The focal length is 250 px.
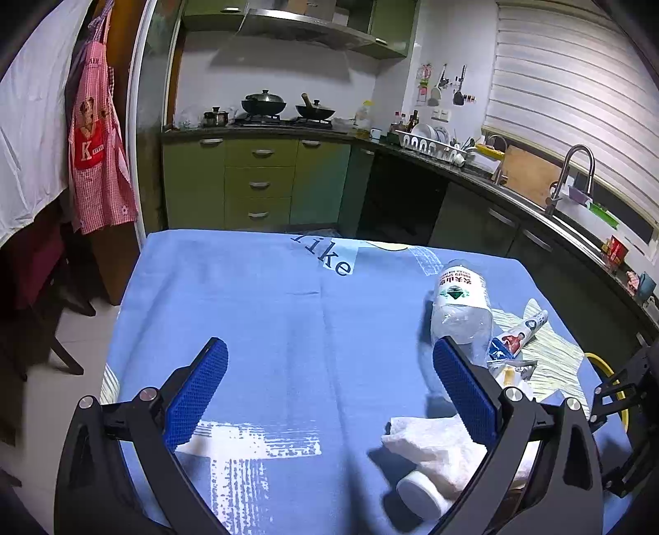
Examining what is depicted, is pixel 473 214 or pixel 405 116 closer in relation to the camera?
pixel 473 214

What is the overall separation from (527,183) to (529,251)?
0.64m

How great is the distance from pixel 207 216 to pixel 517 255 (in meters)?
1.72

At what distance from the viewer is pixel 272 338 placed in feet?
0.72

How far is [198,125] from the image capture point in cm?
129.7

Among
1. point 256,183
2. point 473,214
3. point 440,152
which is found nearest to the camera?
point 473,214

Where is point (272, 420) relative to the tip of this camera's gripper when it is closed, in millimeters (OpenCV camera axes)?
(-40, 72, 26)

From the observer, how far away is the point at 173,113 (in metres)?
1.34

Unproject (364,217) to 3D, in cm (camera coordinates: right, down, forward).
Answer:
(25.1, -36.3, 167.4)

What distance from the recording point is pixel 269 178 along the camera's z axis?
61.41 inches

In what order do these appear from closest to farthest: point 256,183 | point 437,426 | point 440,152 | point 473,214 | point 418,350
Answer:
1. point 437,426
2. point 418,350
3. point 473,214
4. point 440,152
5. point 256,183

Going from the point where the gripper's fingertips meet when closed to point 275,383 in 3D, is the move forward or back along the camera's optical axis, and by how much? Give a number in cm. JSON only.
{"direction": "forward", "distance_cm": 5.3}

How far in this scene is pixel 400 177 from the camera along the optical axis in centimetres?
130.8

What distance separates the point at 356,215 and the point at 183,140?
125.6 cm

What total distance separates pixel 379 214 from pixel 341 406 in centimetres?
146.9

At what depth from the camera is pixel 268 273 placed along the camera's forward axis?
28.5 cm

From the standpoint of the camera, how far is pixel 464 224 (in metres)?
0.99

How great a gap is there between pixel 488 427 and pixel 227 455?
15.5cm

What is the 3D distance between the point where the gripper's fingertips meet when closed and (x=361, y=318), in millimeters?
134

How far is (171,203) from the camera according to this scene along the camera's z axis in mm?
1348

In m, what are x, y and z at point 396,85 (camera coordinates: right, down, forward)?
(0.597, -1.600, 1.693)

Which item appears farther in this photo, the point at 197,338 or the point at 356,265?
the point at 356,265

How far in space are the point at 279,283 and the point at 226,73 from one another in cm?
199.9

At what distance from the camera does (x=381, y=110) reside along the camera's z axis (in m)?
1.90

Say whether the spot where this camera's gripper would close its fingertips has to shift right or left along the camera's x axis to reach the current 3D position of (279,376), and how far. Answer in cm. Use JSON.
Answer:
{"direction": "left", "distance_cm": 3.8}

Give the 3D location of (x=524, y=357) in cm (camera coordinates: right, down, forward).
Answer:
(24.5, 10.6, 23.3)
